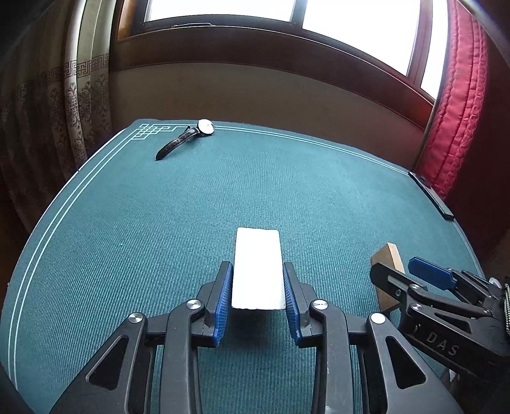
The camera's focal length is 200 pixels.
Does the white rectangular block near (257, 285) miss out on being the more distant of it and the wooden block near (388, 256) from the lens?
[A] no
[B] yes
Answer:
[B] yes
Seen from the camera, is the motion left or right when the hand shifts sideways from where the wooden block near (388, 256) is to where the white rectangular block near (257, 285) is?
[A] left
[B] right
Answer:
[A] left
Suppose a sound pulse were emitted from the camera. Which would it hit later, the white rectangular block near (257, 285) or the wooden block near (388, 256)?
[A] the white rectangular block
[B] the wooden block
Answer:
[B] the wooden block
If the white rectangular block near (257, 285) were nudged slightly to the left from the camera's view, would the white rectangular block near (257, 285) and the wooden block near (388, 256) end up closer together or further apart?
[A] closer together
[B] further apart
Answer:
[B] further apart
